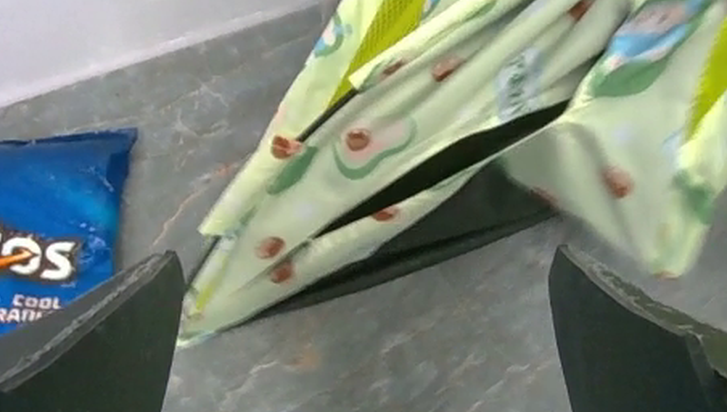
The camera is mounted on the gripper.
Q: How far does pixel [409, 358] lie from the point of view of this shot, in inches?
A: Its depth is about 17.6 in.
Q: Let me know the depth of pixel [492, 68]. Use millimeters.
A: Somewhere near 336 mm.
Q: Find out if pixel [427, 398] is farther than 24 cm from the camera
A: yes
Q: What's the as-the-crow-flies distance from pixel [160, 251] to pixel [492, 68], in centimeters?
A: Approximately 26.5 cm.
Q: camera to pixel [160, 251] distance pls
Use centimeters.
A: 47.8 cm or so.
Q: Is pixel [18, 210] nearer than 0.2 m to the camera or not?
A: no
